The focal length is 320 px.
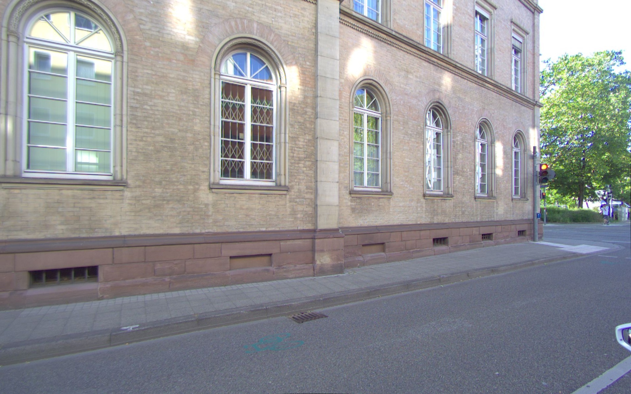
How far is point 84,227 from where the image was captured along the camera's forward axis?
5051mm

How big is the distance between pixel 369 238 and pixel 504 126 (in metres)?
8.76

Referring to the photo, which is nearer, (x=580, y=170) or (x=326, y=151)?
(x=326, y=151)

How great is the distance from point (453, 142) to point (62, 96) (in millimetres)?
10262

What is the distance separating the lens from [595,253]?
10.7 meters

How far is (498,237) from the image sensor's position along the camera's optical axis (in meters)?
12.4

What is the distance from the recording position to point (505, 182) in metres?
13.1

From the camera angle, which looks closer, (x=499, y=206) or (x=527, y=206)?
(x=499, y=206)

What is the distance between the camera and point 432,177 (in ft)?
34.8

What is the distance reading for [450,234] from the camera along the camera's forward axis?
10.5 metres

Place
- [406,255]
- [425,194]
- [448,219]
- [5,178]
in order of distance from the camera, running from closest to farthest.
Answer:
[5,178], [406,255], [425,194], [448,219]

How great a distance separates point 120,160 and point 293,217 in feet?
10.6

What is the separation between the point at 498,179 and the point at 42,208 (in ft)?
45.0

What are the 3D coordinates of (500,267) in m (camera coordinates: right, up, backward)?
(4.68, -1.68, -8.31)

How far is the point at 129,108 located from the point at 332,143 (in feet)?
12.7

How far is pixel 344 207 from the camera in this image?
778 centimetres

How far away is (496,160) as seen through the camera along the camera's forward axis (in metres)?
12.7

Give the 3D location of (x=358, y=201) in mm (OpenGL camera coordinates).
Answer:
(1015, -57, -8108)

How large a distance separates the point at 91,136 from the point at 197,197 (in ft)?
6.85

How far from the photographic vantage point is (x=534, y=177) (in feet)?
46.5

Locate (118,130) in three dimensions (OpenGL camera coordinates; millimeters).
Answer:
(-3259, 1085, -5277)

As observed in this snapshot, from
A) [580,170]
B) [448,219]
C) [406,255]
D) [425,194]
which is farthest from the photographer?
[580,170]

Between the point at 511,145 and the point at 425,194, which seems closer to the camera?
the point at 425,194
